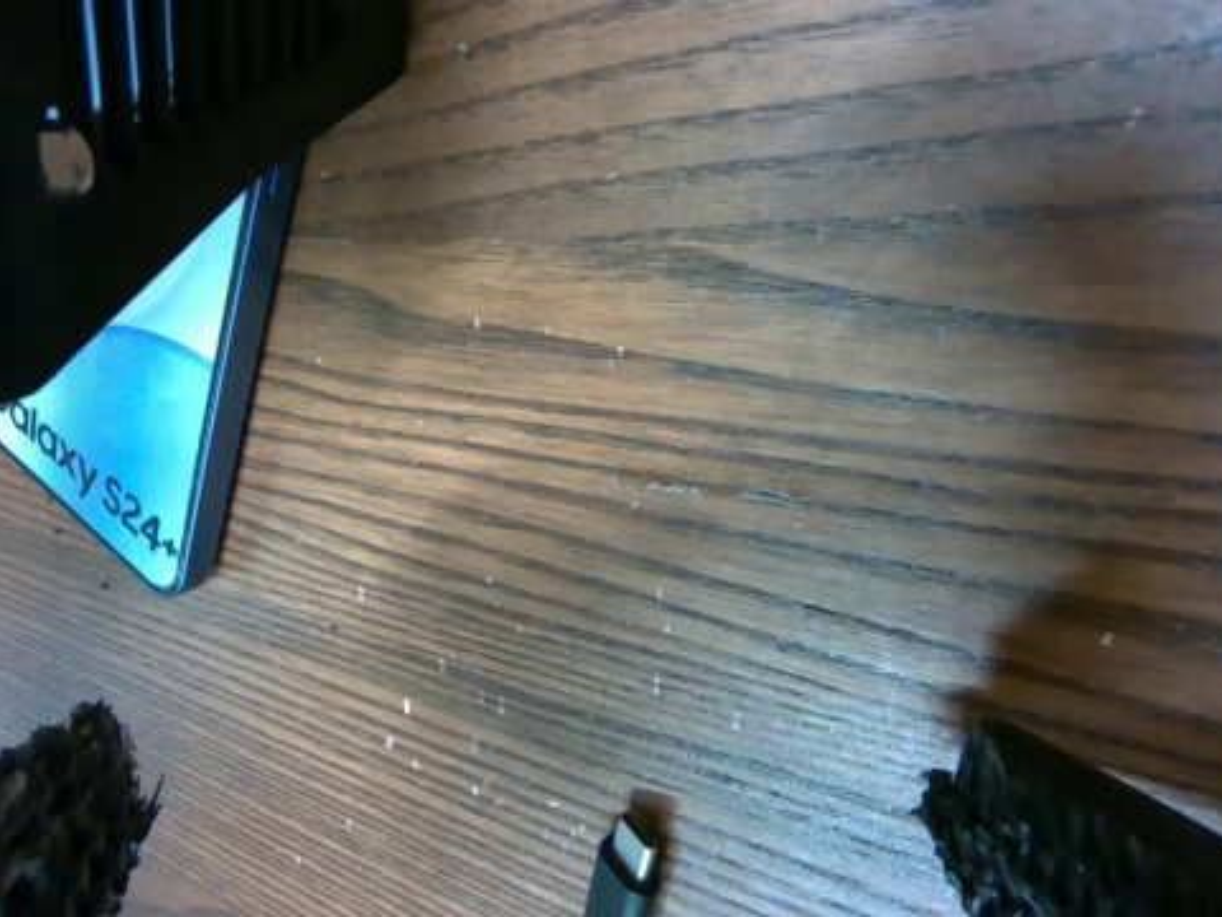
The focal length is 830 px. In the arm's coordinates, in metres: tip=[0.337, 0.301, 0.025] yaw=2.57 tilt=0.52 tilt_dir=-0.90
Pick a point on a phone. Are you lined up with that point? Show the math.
Phone: pixel (120, 434)
Going straight down, the gripper lands at: (667, 633)
Offset right in the picture ~ -0.116 m
Offset up in the picture ~ 0.018 m
Picture right, in the arm's axes = (cos(yaw), sin(yaw)) = (cos(2.57), sin(2.57)) = (-0.841, 0.541)
Picture up, in the arm's axes = (-sin(yaw), cos(yaw)) = (-0.541, -0.841)
Move = offset right * picture right + offset up * picture up = -0.116 * (-0.841, 0.541) + 0.018 * (-0.541, -0.841) = (0.088, -0.078) m
Target = tip + move = (0.337, 0.301) + (0.088, -0.078) = (0.425, 0.223) m
Length of the move = sqrt(0.088**2 + (-0.078)**2) = 0.118 m
Lined up (within 0.02 m)? 0.118 >= 0.02, so no
